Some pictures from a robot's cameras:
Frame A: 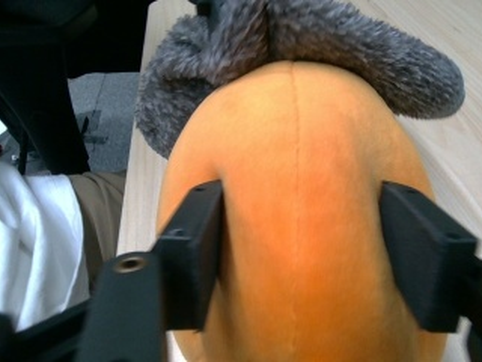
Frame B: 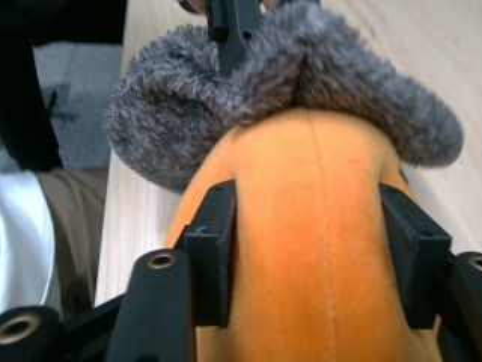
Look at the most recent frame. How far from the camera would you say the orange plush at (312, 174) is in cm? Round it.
8 cm

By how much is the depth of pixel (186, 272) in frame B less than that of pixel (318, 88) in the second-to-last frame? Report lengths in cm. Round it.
3 cm

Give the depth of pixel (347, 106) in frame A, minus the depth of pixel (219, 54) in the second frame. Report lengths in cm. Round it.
-4 cm

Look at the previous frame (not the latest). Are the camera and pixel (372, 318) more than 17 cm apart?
no

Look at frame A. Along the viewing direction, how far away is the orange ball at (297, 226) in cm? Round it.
7 cm

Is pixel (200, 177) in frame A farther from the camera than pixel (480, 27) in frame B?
no

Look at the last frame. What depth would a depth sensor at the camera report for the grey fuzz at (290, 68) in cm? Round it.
11 cm

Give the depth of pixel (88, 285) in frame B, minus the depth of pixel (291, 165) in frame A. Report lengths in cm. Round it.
23 cm

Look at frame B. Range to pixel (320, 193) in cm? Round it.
8 cm

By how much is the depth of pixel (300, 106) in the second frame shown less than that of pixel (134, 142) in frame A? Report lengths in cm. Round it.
16 cm

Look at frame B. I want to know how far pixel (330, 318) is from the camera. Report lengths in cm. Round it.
7 cm

